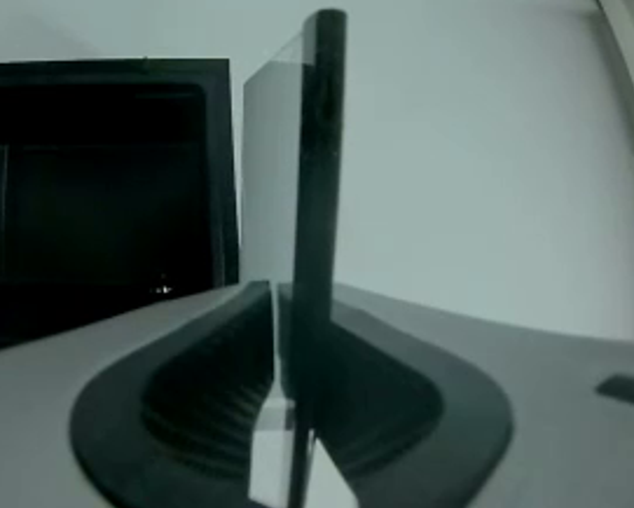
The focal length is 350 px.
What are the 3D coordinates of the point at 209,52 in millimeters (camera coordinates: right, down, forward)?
(-249, -448, 689)

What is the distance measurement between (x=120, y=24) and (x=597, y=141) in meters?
1.579

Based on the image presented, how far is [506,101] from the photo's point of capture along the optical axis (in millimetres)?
945

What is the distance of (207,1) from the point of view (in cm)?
66.4

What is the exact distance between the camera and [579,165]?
1.053 m

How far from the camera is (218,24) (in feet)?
2.242

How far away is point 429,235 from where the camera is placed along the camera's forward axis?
88.6cm

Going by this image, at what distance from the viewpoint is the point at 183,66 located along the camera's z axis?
0.359m

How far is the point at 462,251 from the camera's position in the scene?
91.6cm

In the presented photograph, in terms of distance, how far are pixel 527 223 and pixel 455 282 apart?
0.997 ft

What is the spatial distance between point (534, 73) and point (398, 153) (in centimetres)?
62.8

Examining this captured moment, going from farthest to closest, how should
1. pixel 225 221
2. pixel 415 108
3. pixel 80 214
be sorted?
pixel 415 108, pixel 80 214, pixel 225 221

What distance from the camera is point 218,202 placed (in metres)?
0.386

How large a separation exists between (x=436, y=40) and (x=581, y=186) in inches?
27.60

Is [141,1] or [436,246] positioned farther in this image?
[436,246]

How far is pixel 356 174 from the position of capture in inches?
32.31

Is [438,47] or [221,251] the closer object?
[221,251]

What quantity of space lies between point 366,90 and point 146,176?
1.838 ft

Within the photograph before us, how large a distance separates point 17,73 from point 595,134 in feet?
5.267

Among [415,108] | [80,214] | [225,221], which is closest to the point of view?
[225,221]

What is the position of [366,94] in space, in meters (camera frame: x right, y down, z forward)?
(0.129, -0.384, 0.810)

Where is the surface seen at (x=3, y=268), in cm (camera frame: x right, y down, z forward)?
(-57.6, 7.5, 54.9)
